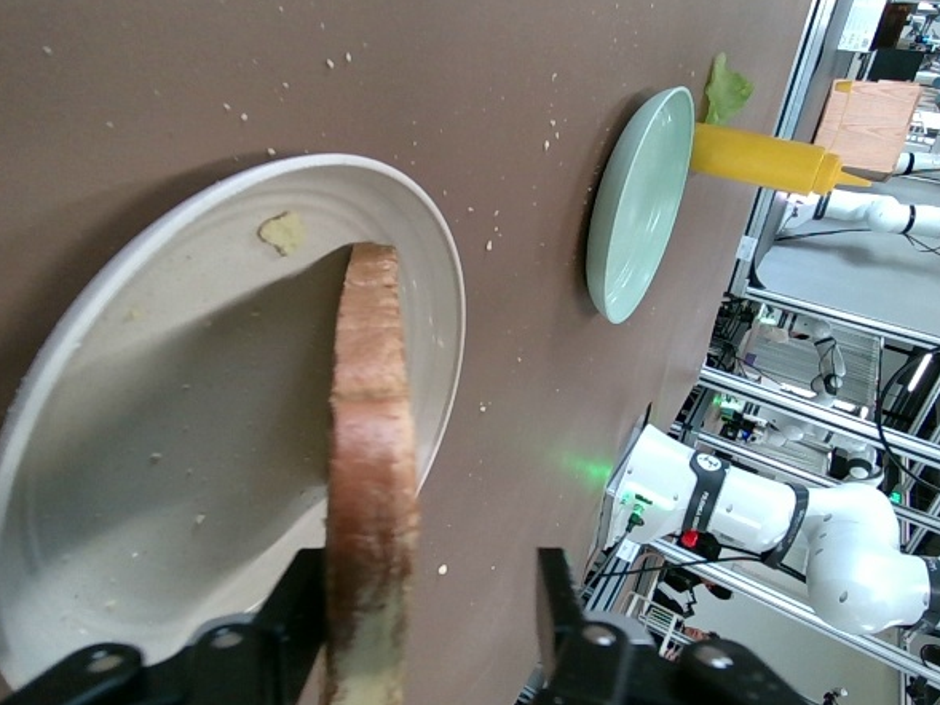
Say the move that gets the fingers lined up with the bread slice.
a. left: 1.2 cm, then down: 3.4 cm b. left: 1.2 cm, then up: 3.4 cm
b
